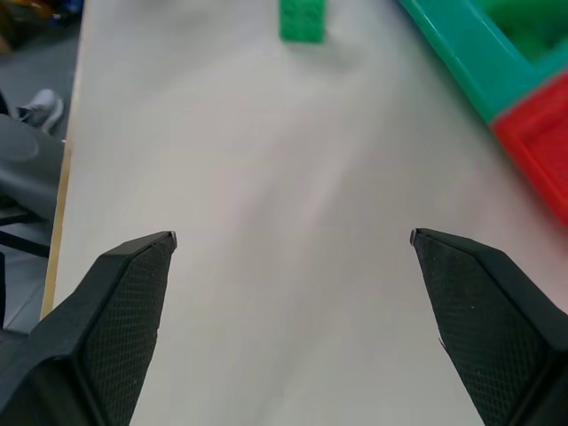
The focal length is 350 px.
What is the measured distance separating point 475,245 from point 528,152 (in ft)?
0.395

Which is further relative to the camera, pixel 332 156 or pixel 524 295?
pixel 332 156

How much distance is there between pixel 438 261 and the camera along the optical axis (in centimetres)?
8.9

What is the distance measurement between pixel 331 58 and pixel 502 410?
9.17 inches

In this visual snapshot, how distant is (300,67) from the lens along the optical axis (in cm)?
24.5

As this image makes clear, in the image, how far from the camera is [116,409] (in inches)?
2.53

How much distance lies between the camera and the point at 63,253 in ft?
0.613

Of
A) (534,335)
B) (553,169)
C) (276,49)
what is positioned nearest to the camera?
(534,335)

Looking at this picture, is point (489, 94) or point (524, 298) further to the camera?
point (489, 94)

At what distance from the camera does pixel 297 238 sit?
18.3cm

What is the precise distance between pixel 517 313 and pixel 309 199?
0.138 meters

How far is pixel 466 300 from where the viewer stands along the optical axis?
76 mm

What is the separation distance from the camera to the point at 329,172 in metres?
0.202

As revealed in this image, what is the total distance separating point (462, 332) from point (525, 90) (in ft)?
0.502

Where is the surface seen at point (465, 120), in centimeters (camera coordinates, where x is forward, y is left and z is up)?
(21.0, -11.2, 5.5)

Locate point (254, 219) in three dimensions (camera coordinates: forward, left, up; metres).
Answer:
(0.190, 0.013, -0.004)

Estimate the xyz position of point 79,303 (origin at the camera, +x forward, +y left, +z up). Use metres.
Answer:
(0.061, 0.035, -0.016)

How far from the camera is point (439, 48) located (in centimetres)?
21.2

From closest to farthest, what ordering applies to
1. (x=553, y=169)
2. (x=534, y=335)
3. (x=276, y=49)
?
(x=534, y=335), (x=553, y=169), (x=276, y=49)

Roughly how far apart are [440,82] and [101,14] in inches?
10.90

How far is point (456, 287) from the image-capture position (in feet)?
0.263

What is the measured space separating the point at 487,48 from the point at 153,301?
208 mm

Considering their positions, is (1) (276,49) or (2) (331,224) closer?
(2) (331,224)
